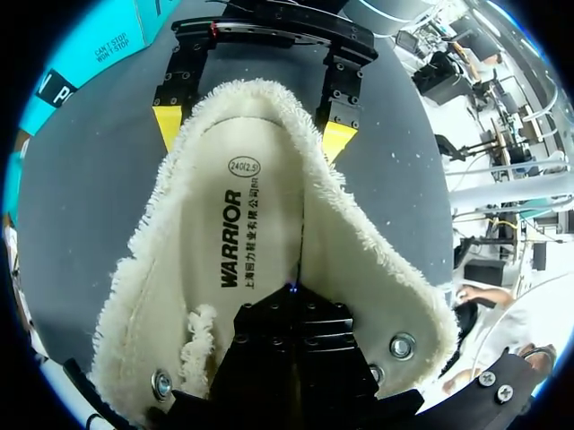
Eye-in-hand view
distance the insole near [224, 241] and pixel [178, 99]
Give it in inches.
Around 3.2 inches.

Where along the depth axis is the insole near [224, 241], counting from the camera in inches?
Around 3.6 inches.

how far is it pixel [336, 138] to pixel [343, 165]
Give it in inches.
Around 1.7 inches.

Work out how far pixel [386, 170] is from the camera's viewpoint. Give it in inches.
Around 6.0 inches.

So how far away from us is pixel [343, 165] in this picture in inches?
Around 5.5 inches.

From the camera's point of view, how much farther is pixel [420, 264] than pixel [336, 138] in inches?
Around 2.5 inches.

